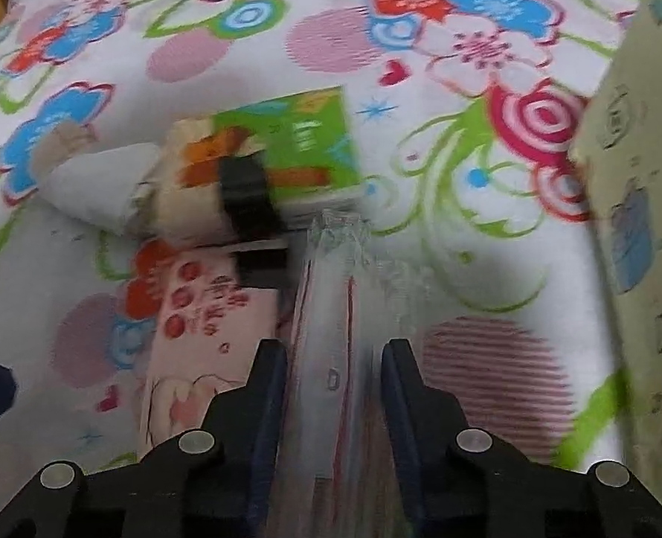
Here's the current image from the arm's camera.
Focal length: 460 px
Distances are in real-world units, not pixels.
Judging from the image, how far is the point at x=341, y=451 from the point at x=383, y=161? My estimate is 11.3 centimetres.
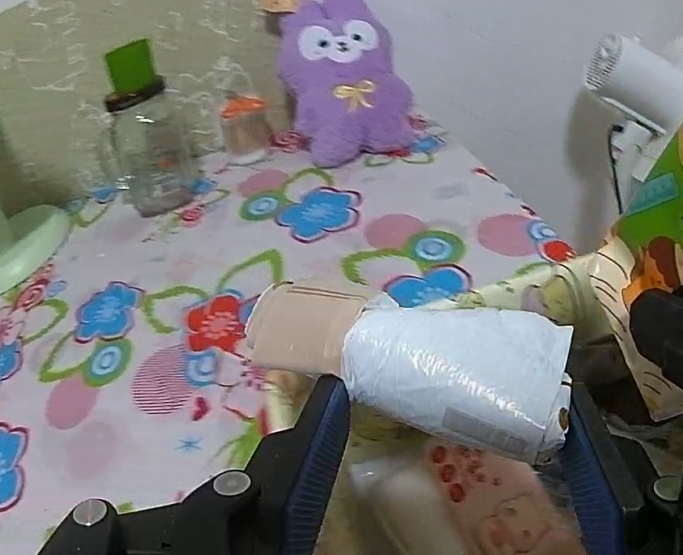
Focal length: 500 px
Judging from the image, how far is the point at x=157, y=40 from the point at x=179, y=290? My estimate is 34.8 centimetres.
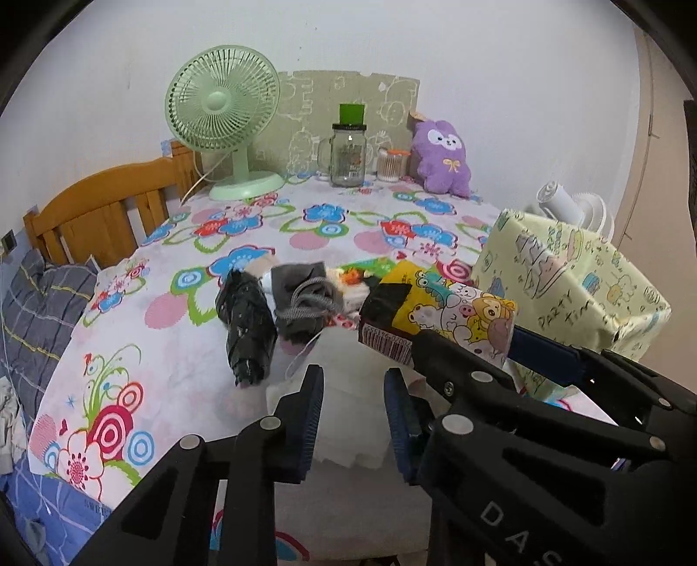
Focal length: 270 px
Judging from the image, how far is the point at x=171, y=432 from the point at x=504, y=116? My estimate is 94.8 centimetres.
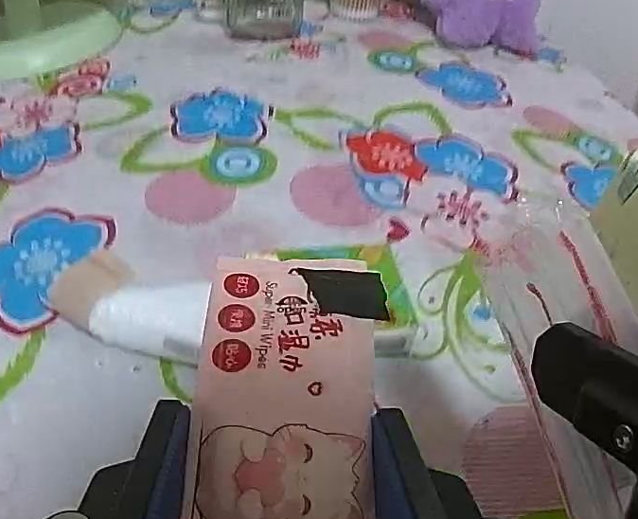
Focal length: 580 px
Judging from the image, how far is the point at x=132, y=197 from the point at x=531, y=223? My estimate is 25.3 centimetres.
